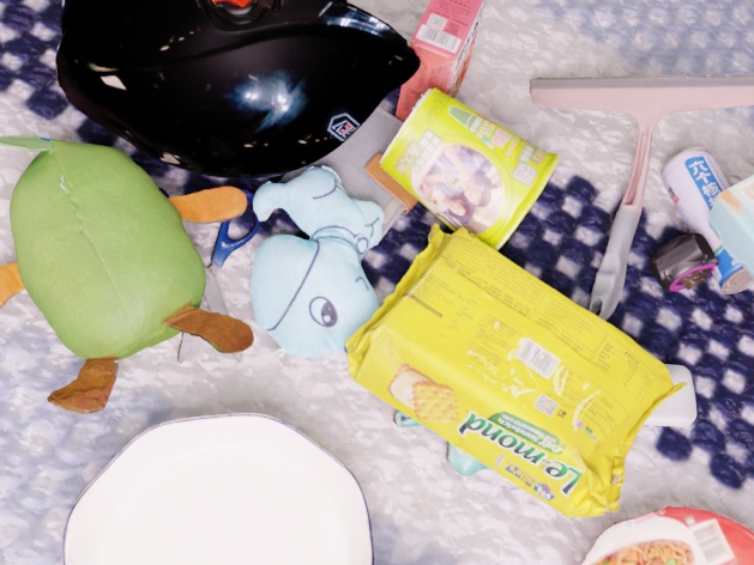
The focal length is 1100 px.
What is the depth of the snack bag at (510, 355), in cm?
85.8
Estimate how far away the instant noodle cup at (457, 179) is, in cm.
92.6
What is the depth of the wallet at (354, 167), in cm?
95.9
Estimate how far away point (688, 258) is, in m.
0.966
